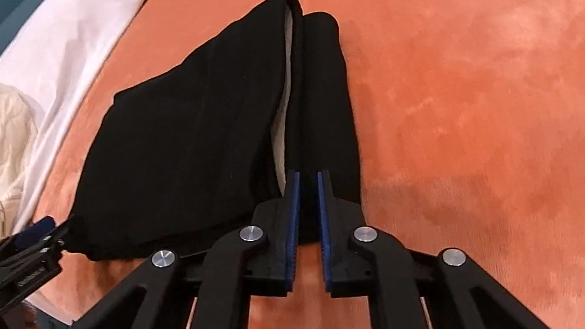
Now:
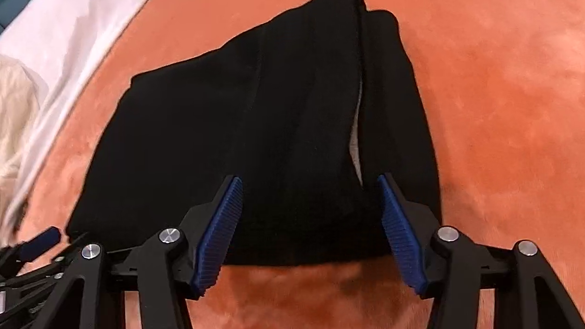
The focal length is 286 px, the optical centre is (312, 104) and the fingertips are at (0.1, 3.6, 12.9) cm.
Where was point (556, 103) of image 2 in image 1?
[496, 85]
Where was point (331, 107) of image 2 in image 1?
[255, 114]
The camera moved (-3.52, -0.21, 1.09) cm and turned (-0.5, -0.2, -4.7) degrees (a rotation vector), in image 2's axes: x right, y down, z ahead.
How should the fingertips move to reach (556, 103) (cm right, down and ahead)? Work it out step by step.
In image 1: (496, 85)
Lens distortion: too large to triangulate
Depth ≈ 11.3 cm
Right of the camera ≈ 13.4 cm
Down from the camera ≈ 0.0 cm
From the fingertips = (right, down, depth) − fingertips = (13.4, 0.0, 11.3) − (0.1, 3.6, 12.9) = (13.3, -3.6, -1.6) cm
Between the fingers? no
